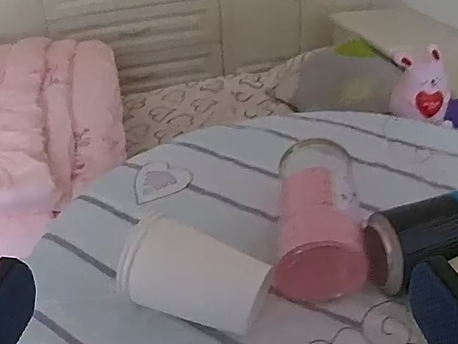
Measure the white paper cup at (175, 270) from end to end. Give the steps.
Real size ~ 9.8 cm
Edge pixels: (124, 248), (260, 308)
Size in pixels = sqrt((260 - 124)**2 + (308 - 248)**2) = 149 px
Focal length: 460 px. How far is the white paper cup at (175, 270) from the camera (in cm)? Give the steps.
Depth = focal length * real size / size in pixels = 460 * 9.8 / 149 = 30.3 cm
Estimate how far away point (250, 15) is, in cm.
208.2
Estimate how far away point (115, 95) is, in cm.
128.3
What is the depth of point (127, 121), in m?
1.493
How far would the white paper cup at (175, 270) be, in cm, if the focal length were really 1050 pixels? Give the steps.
Depth = focal length * real size / size in pixels = 1050 * 9.8 / 149 = 69.1 cm
